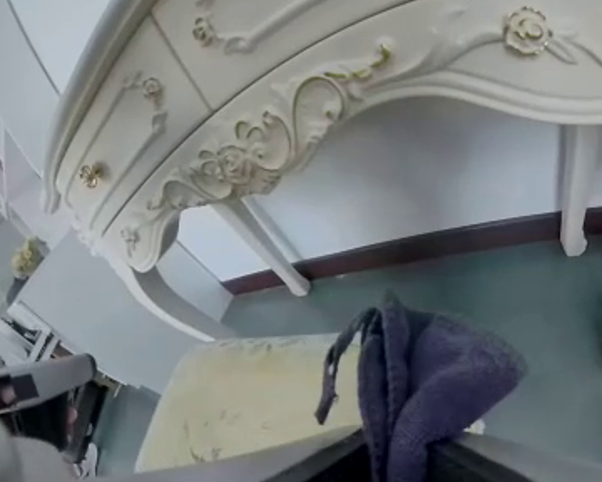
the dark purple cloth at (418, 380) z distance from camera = 0.075 m
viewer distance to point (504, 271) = 0.543 m
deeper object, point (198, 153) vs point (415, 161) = Point (415, 161)
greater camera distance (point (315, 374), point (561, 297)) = Point (561, 297)
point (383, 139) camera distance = 0.606 m
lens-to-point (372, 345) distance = 0.091 m
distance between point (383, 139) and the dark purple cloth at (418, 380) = 0.632 m
